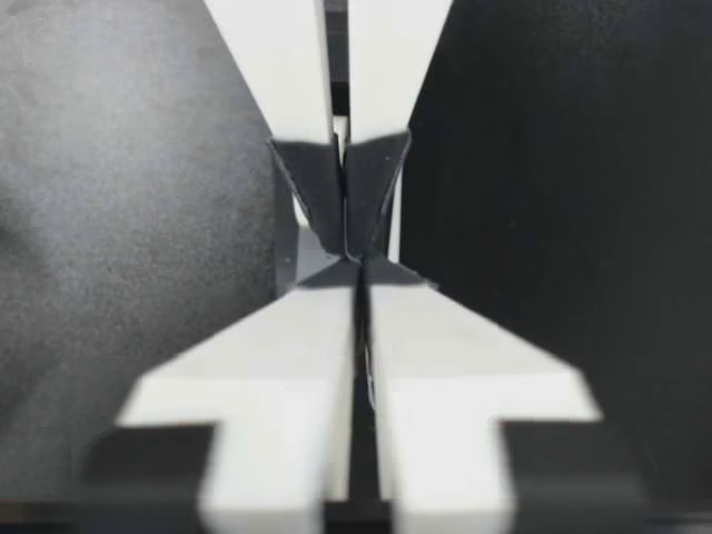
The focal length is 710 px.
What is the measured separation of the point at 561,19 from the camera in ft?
1.09

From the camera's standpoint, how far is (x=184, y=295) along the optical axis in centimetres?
38.1

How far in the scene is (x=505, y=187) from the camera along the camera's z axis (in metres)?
0.35

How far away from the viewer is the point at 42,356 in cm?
39.7

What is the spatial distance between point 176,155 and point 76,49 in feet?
0.24

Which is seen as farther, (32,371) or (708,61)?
(32,371)

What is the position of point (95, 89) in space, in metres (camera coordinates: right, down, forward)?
(-0.132, -0.096, 0.362)

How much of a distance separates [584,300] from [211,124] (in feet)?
0.68

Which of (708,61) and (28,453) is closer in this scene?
(708,61)

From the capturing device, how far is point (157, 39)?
0.35 meters

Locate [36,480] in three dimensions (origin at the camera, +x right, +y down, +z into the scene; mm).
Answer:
(-185, 119, 413)

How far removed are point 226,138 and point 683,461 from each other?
28.9 cm

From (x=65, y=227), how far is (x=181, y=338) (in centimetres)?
8.6

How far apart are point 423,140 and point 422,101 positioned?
1.9 cm

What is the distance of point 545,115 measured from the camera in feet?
1.12

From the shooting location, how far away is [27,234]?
1.258 feet

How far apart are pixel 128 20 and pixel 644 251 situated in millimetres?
281

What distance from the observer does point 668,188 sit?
342mm

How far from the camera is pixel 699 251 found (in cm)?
34.6

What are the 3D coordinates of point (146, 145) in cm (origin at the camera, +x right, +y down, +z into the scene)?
(-10.6, -6.8, 36.5)

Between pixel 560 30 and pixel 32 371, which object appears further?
pixel 32 371
